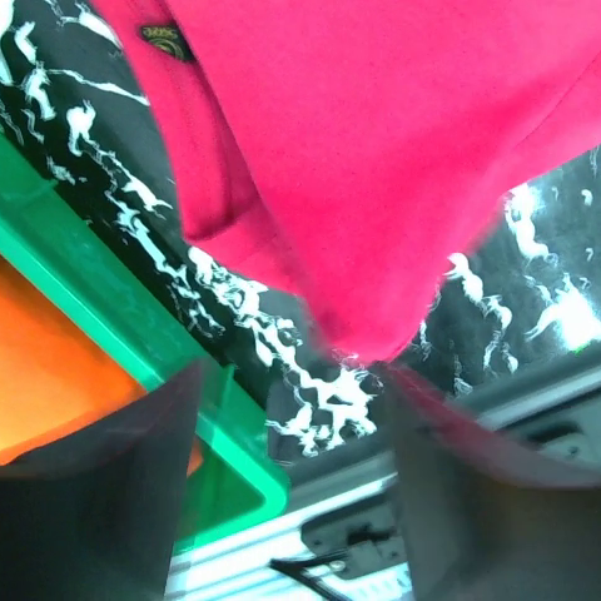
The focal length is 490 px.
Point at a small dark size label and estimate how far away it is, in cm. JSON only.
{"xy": [164, 36], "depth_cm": 18.4}
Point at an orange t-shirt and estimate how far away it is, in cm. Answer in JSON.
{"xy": [0, 376], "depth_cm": 20.8}
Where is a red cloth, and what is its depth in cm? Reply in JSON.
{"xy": [348, 138], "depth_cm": 19.8}
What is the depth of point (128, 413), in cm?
9.4
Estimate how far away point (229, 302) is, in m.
0.256
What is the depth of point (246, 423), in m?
0.253
